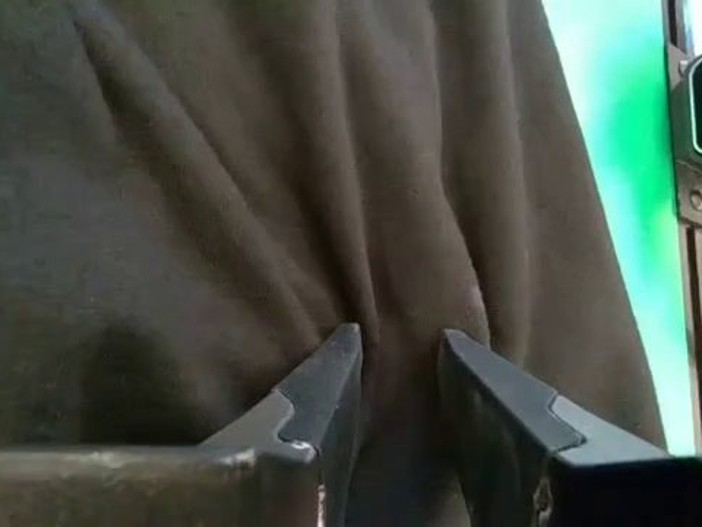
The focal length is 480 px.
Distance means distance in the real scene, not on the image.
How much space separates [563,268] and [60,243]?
0.126 metres

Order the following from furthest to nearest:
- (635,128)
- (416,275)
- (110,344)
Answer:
(635,128), (416,275), (110,344)

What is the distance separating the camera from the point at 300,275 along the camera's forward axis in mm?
104

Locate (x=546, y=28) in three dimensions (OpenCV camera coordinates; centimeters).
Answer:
(6.3, -7.6, 15.5)

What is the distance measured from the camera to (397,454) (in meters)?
0.105

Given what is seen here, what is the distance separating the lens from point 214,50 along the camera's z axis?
103 millimetres

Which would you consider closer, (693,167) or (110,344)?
(110,344)

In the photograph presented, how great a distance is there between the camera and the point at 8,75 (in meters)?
0.083

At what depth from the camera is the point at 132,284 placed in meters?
0.086

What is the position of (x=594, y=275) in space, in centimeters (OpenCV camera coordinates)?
(7.2, 0.4, 14.1)

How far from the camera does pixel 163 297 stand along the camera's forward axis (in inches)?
3.49

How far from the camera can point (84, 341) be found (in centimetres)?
8.1

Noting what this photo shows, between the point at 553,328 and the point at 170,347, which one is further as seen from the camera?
the point at 553,328

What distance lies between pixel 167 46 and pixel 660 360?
182 millimetres

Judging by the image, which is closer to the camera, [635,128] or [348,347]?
[348,347]

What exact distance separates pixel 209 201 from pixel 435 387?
64 mm

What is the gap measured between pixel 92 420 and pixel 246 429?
0.127ft

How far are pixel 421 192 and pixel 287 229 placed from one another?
0.113 feet

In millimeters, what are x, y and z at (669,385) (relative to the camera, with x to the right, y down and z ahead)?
(112, 43, 167)

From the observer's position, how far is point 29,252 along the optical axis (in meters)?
0.080

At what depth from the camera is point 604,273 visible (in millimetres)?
143

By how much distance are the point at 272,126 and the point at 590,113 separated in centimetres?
12.6

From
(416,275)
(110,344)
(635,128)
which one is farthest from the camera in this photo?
(635,128)
